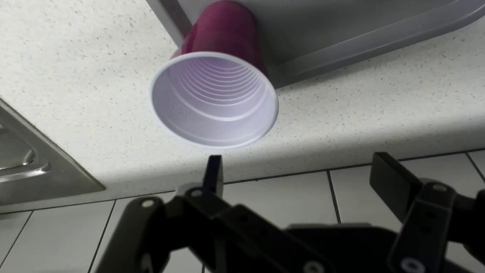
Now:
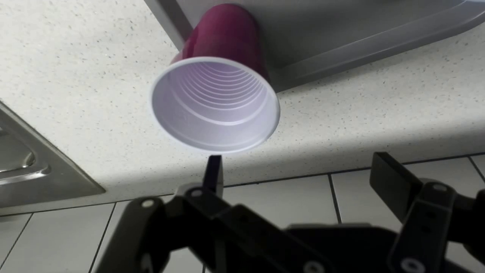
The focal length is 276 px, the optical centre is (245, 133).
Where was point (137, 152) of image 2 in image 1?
[137, 149]
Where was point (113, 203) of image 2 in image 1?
[113, 200]
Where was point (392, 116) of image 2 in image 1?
[390, 112]
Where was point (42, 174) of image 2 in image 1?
[42, 171]
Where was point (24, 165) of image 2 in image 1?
[24, 162]
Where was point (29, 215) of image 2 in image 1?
[29, 213]
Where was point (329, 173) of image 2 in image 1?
[327, 170]
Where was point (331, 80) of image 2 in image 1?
[330, 76]
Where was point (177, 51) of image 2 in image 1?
[176, 48]
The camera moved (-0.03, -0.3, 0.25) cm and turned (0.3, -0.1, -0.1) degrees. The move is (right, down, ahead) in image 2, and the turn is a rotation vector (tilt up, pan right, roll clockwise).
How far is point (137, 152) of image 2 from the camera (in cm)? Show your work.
In image 1: (137, 149)
Lens distortion: small
With the camera's turn undone = (137, 149) rotated by (-0.3, 0.1, 0.1) degrees = (137, 150)
Disparity in y = 150 - 152 = -2 px, too small to triangulate
Estimated depth ~ 42.9 cm
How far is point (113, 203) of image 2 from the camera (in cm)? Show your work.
In image 1: (113, 200)
Lens distortion: small
With the camera's turn undone = (113, 200) rotated by (-0.3, 0.1, 0.1) degrees = (113, 201)
Disparity in y = 201 - 203 = -2 px, too small to triangulate
Estimated depth ~ 54.5 cm
